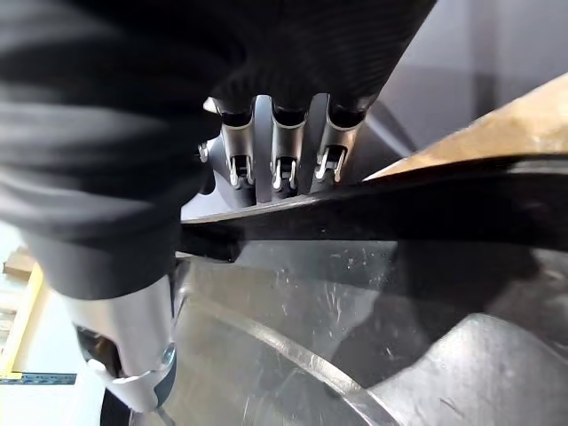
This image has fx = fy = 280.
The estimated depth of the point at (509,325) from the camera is 8.6 centimeters.
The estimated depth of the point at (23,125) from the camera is 4.3 centimeters.
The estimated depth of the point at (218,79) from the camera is 5.7 centimeters.
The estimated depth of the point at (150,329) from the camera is 7.4 centimeters.
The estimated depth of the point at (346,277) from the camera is 11.7 centimeters.
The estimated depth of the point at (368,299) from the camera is 10.8 centimeters.
